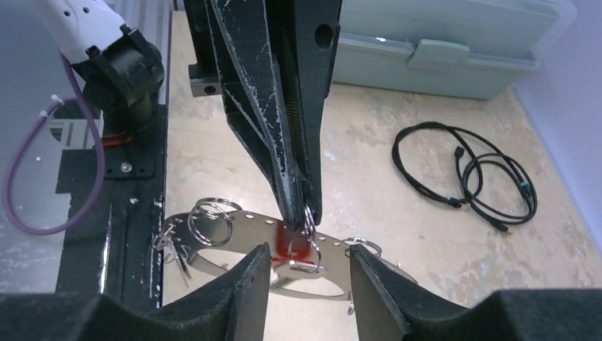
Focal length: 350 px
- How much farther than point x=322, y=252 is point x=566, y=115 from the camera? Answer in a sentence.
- It's 49.6 cm deeper.
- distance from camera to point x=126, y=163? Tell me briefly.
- Around 47.9 cm.
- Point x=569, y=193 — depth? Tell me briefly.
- About 62.8 cm.
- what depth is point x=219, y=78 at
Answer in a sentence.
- Its depth is about 17.1 cm.
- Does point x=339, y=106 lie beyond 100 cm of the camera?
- no
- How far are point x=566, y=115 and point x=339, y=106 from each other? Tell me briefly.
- About 46.4 cm, straight-line.
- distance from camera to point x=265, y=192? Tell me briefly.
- Around 51.1 cm.
